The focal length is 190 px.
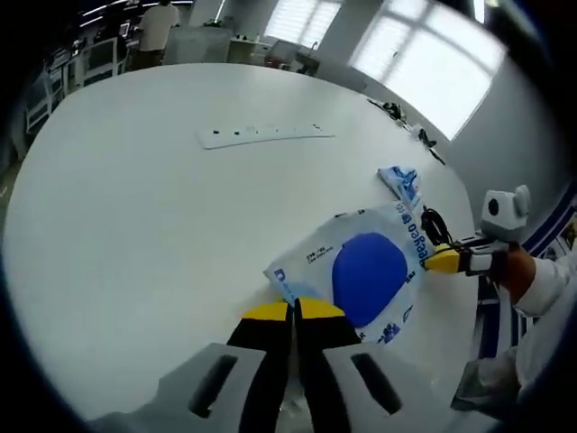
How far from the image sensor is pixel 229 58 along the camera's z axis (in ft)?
7.424

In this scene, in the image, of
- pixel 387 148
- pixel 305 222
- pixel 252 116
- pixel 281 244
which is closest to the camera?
pixel 281 244

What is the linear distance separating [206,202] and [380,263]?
0.185m

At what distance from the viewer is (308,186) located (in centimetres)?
26.1

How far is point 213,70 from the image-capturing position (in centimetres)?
46.7

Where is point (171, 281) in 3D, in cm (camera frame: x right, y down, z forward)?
(-10.1, 5.6, 12.7)

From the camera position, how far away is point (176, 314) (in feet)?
0.373

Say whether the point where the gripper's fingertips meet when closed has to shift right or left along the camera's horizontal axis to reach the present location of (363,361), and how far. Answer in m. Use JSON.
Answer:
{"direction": "right", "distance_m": 0.027}

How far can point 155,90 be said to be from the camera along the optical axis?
290 millimetres

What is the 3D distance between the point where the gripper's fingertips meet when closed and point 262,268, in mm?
51

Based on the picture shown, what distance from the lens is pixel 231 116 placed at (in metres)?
0.304

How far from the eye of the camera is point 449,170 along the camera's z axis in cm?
103.7

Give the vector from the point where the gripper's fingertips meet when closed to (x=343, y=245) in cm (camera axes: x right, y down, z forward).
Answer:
(4.5, -2.4, 3.2)

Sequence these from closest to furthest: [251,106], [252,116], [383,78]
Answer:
[252,116] < [251,106] < [383,78]

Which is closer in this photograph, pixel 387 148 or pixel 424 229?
pixel 424 229

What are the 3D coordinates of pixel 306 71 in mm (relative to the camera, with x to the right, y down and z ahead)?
(181, -2119, 2237)

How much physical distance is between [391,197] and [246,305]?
32.5cm

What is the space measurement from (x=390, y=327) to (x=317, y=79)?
1.171 meters

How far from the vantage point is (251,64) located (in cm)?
209.7

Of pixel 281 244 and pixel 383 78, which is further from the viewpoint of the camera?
pixel 383 78

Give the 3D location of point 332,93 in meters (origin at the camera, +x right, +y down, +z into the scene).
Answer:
(0.182, -0.575, 0.758)

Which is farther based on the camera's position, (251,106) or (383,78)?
(383,78)

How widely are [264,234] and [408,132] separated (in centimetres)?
134.1

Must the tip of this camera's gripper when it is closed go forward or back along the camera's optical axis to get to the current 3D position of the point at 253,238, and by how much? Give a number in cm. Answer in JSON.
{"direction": "forward", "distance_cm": 5.8}

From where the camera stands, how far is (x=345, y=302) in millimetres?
132

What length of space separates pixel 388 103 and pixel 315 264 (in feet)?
5.588

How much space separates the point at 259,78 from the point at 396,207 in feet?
2.030
